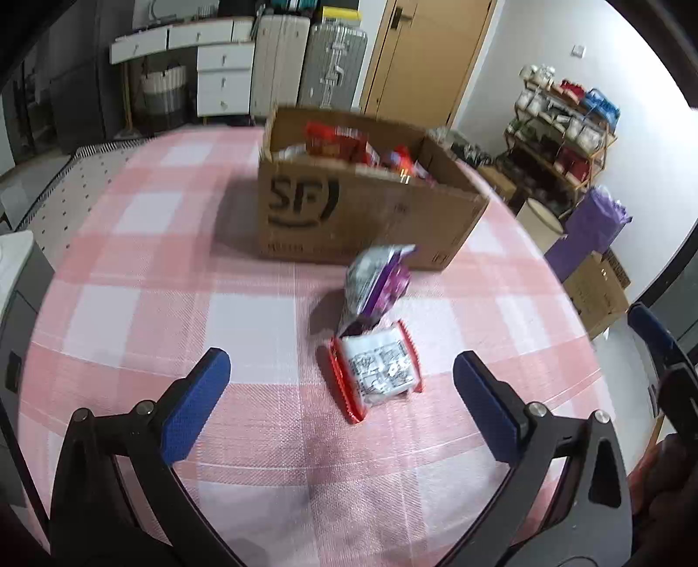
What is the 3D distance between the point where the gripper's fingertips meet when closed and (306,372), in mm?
122

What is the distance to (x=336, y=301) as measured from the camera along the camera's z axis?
293 mm

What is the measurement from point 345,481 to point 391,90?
11.278ft

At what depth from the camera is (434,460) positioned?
19.7 centimetres

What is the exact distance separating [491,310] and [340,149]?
297 millimetres

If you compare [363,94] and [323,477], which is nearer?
[323,477]

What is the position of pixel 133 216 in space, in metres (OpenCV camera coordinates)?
(-0.319, -0.092, 0.307)

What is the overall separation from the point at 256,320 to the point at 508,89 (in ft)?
10.947

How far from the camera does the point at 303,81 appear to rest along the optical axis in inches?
62.27

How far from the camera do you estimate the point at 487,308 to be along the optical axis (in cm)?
33.1

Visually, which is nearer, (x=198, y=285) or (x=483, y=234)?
(x=198, y=285)

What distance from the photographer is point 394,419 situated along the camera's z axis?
220mm

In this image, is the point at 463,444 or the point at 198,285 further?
the point at 198,285

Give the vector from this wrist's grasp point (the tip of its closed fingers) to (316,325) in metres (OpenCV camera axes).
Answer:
(-0.028, 0.014, 0.138)

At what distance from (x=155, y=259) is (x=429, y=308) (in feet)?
1.126

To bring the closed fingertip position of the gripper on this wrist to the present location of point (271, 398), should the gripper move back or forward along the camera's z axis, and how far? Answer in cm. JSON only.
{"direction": "forward", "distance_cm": 8.1}

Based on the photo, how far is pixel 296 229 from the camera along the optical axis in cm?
26.6

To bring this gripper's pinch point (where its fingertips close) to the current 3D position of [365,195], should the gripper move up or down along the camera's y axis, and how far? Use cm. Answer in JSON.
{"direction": "up", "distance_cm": 11.0}

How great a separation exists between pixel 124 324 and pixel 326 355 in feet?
0.724

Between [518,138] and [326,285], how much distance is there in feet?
7.853

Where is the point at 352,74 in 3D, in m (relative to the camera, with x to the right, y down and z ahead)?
(0.058, -1.509, 1.585)

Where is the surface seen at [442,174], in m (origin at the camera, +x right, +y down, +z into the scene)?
(0.139, -0.146, 0.345)

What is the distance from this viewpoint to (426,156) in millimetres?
386

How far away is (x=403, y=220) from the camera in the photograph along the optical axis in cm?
26.9

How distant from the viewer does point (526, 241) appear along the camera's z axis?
0.481 metres

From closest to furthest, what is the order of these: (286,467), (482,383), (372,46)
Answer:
(482,383) < (286,467) < (372,46)

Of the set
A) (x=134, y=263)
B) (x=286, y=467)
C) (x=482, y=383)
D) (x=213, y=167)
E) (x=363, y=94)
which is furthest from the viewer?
(x=363, y=94)
